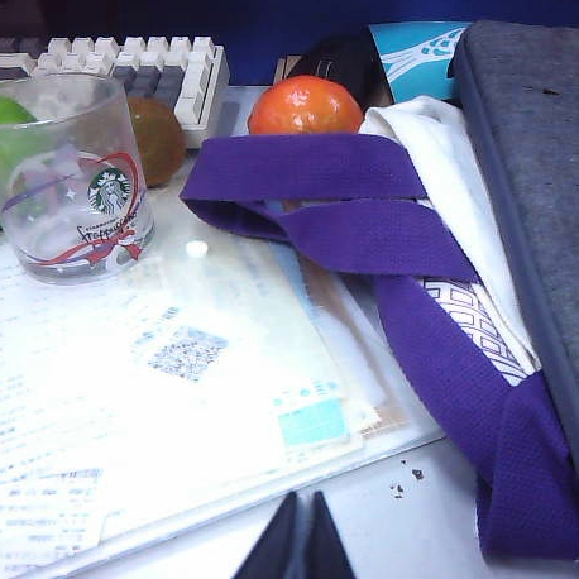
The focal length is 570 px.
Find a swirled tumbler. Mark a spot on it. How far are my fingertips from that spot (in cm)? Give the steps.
Where the fingertips would meet: pixel (303, 497), depth ≈ 9.6 cm
Swirled tumbler: pixel (65, 173), depth ≈ 27.3 cm
Forward = object depth − fingertip depth = 27.3 − 9.6 = 17.7 cm
Right of the fingertips ≈ -12.9 cm
Down from the fingertips ≈ -8.4 cm
Distance = √(forward² + right² + down²) = √(17.7² + (-12.9)² + (-8.4)²) = 23.5 cm
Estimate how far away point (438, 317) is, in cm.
24.0
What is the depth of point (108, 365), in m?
0.266
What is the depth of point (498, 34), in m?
0.372
